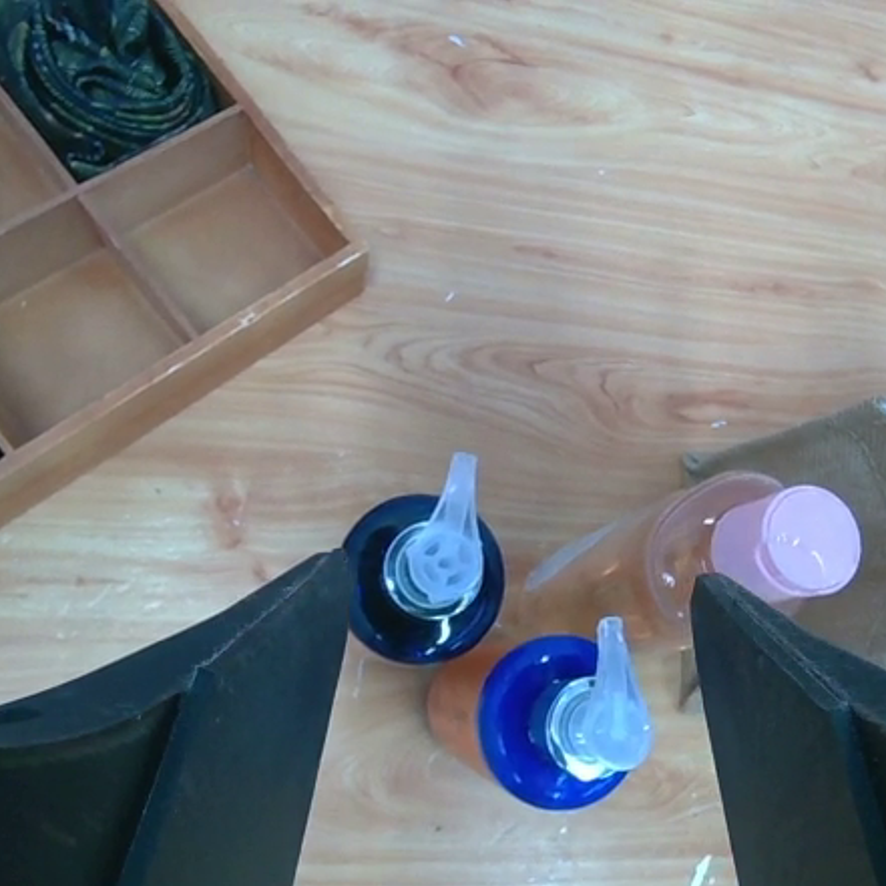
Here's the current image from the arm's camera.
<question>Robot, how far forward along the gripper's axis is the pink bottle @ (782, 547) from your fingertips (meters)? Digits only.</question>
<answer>0.042</answer>
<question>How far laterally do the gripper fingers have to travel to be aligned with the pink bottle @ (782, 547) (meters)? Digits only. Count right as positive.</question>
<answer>0.069</answer>
